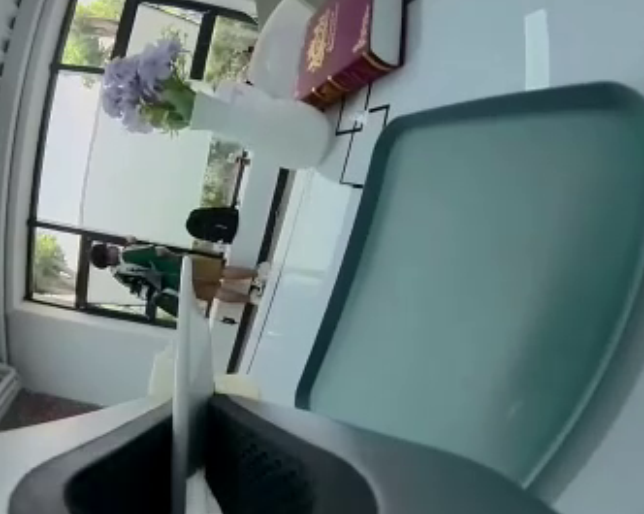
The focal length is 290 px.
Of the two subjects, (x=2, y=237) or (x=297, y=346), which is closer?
(x=297, y=346)

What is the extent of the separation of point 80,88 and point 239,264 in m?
2.501

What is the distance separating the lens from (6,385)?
69.40 inches

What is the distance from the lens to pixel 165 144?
2.575m

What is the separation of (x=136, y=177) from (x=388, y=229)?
303.0 centimetres

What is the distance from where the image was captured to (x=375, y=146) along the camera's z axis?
0.309m

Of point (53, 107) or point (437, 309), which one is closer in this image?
point (437, 309)

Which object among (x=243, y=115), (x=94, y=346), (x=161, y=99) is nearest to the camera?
(x=161, y=99)

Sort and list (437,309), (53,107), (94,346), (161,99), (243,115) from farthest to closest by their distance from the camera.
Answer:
(94,346) → (53,107) → (243,115) → (161,99) → (437,309)

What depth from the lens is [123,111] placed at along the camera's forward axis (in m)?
0.286

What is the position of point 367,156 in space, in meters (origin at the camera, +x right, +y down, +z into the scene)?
(0.057, -0.117, 0.352)

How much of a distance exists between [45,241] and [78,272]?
521mm

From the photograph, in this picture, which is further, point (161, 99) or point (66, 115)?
point (66, 115)

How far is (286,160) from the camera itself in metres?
0.436

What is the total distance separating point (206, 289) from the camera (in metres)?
2.418

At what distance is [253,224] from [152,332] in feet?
5.566

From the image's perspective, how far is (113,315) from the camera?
8.917 ft

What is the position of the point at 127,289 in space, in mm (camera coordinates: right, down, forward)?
(-2160, 387, 2779)

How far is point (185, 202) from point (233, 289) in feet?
3.604

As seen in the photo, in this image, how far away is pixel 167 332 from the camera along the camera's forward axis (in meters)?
2.946

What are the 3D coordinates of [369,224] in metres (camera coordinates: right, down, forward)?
(0.050, -0.034, 0.323)

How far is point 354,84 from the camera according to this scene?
1.172ft

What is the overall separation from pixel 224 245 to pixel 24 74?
2677mm
